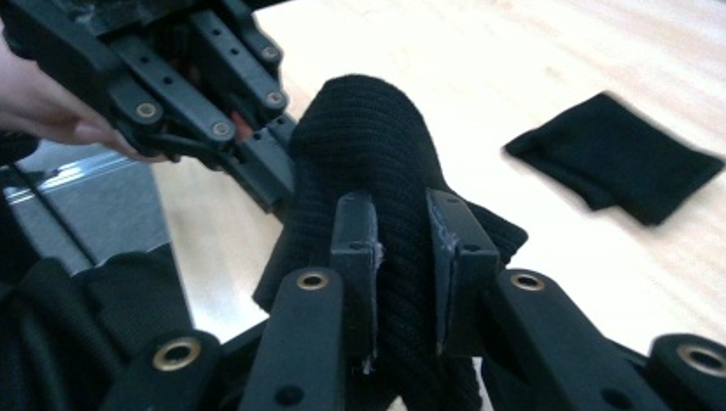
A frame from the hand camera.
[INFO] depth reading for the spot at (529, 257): 234 mm
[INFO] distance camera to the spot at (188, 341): 61 mm
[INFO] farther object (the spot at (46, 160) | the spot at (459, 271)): The spot at (46, 160)
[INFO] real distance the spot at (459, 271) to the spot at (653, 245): 228 mm
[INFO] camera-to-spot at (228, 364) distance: 62 mm
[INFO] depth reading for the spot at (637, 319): 209 mm
